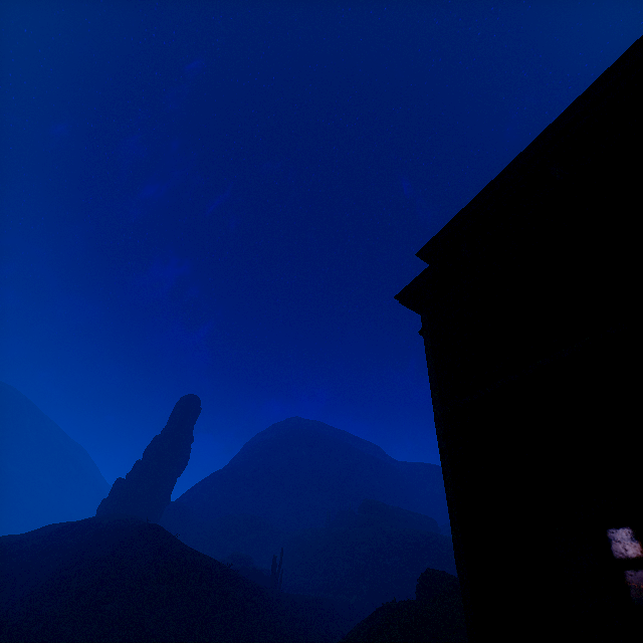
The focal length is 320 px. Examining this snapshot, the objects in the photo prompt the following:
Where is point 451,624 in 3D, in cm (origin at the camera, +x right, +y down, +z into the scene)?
(677, 1577, 1673)

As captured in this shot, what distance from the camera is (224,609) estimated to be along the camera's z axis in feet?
98.7

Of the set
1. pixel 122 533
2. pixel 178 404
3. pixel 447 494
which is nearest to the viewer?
pixel 447 494

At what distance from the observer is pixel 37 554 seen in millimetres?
40438

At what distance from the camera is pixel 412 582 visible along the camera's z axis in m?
46.8

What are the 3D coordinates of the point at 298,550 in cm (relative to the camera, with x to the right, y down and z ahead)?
(-421, 4255, 5984)

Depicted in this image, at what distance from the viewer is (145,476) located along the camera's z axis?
205 feet

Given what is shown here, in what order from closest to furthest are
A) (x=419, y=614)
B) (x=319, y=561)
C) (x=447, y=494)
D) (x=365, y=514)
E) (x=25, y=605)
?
(x=447, y=494) → (x=419, y=614) → (x=25, y=605) → (x=319, y=561) → (x=365, y=514)

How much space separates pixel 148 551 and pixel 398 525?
152 ft

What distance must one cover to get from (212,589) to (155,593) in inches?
204

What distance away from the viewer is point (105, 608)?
27562 millimetres

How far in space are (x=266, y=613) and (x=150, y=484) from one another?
4011cm

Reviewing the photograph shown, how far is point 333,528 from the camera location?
204 ft

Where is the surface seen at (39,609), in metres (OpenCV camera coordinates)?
(-24.61, 25.14, 28.08)

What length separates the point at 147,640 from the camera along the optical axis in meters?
25.3

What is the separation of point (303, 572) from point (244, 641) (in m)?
30.3

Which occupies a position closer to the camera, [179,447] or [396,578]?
[396,578]

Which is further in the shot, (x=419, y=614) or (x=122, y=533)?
(x=122, y=533)

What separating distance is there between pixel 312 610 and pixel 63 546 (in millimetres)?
32459

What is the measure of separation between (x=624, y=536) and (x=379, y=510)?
7257 centimetres

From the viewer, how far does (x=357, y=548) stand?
179 ft

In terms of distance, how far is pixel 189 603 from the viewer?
28.7 meters

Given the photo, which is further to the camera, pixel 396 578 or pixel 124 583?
pixel 396 578
